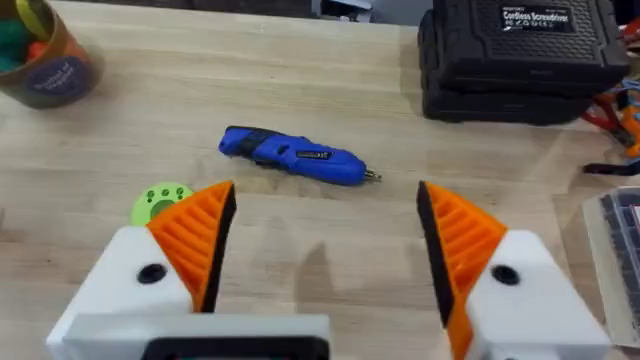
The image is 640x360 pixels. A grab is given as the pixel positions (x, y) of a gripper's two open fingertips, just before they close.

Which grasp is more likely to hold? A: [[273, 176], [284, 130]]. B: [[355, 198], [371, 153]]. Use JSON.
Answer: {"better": "A", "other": "off_balance"}

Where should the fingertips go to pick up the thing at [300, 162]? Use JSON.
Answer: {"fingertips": [[286, 179], [301, 134]]}

